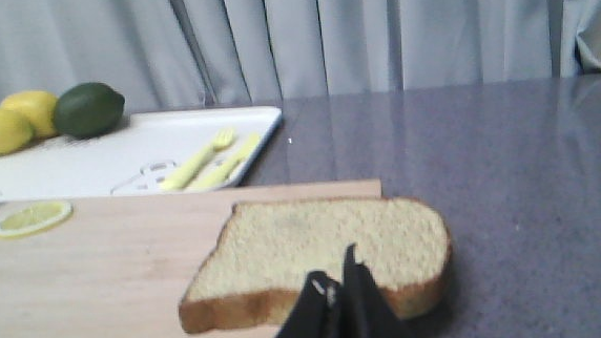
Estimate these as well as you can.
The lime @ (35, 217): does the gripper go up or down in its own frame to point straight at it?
down

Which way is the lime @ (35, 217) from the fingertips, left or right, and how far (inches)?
left 9.3 inches

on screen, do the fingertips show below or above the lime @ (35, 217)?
below

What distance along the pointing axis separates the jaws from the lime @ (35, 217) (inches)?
10.7 inches

